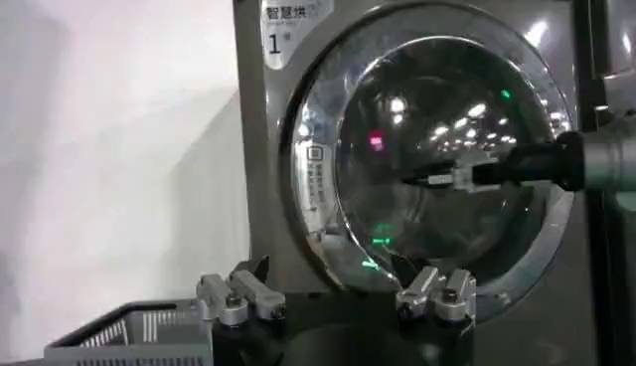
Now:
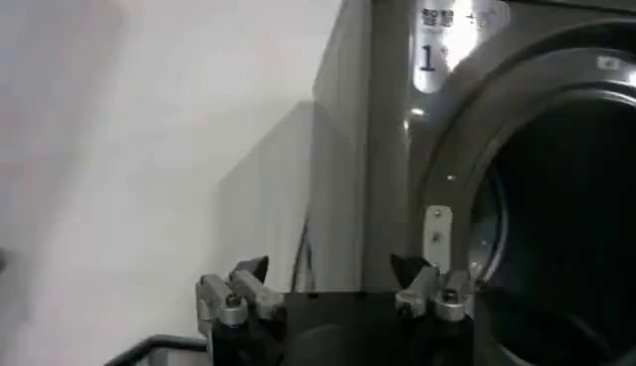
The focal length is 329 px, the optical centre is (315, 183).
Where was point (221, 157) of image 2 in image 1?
[173, 146]
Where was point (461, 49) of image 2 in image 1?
[300, 33]
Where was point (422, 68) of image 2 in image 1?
[271, 51]
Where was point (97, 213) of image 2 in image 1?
[67, 209]
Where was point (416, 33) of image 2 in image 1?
[265, 26]
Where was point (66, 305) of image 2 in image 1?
[50, 294]
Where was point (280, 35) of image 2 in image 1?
[213, 28]
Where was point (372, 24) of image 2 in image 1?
[234, 22]
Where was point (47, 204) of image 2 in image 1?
[18, 207]
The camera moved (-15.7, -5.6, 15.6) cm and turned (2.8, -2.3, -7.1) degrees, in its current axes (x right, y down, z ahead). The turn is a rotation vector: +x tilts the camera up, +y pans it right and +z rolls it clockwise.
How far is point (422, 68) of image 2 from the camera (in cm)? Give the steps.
Same point in image 1: (271, 51)
Lens distortion: small
Without the rotation = (271, 51) rotated by (-2.8, 2.3, 7.1) degrees = (300, 66)
Shift in x = 300 − 422 = -122 px
Pixels from centre = 300 − 315 = -15 px
Depth = (focal length × move right − pixels from centre × move ahead) / shift = (329 × (-15.7) − (-15) × 15.6) / (-122) = (-5165.3 − (-234)) / (-122) = -4931.3 / (-122) = 40.4 cm
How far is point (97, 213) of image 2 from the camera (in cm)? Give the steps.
Same point in image 1: (67, 209)
Lens distortion: small
Without the rotation = (67, 209) rotated by (-2.8, 2.3, 7.1) degrees = (84, 195)
Shift in y = 195 − 213 = -18 px
Pixels from centre = 195 − 183 = 12 px
Depth = (focal length × move down − pixels from centre × move ahead) / shift = (329 × (-5.6) − 12 × 15.6) / (-18) = (-1842.4 − 187.2) / (-18) = -2029.6 / (-18) = 112.8 cm
